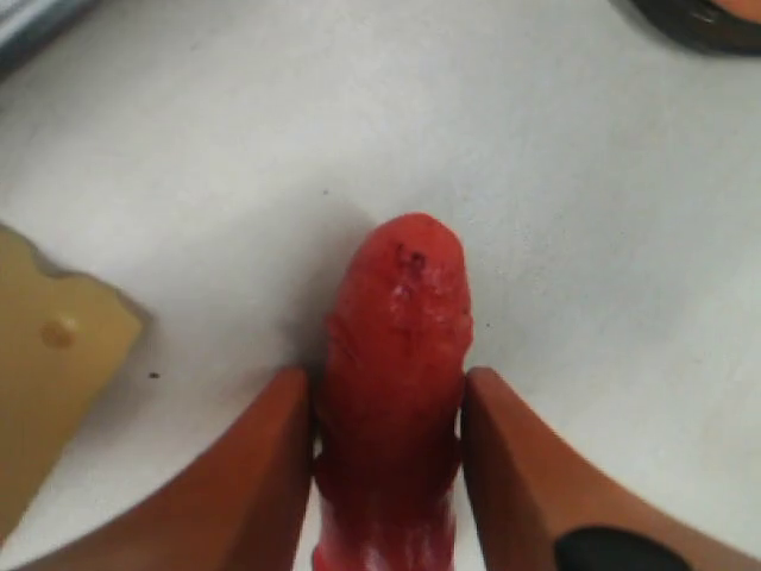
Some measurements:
The arm sets a ruler down so it separates the cheese from the sausage. Which side of the ruler is the sausage on in the image, right or left?
Options: left | right
=> right
In a mirrored copy of the camera image, which side of the cheese would the sausage appear on: right or left?
Options: right | left
=> left
